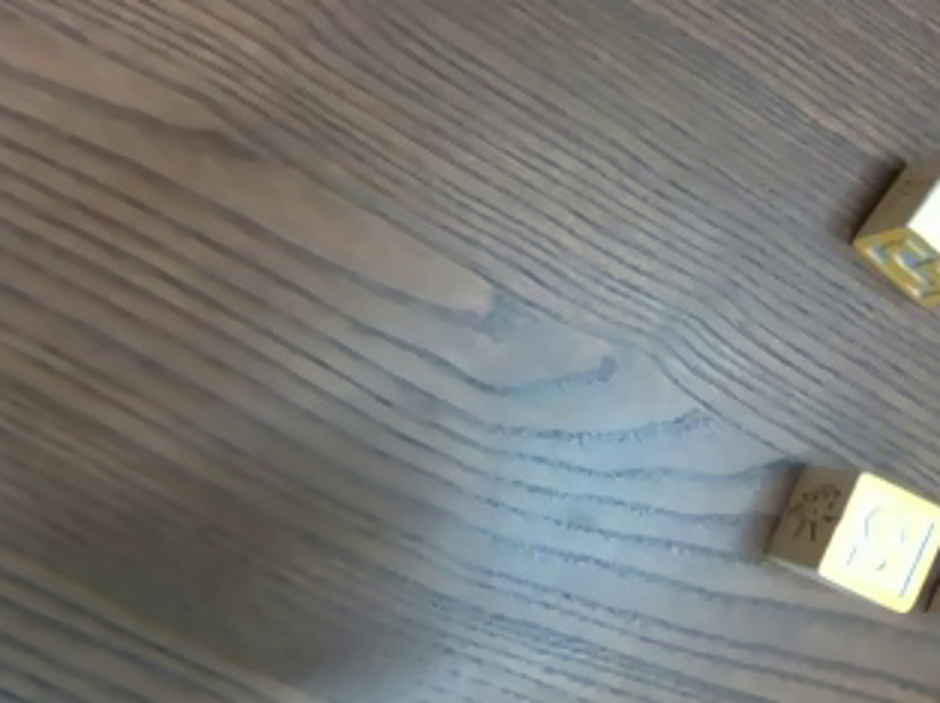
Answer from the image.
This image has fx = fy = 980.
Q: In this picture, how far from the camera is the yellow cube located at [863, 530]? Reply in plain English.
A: That's 10.3 inches.
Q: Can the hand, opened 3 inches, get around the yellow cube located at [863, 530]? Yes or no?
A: Yes
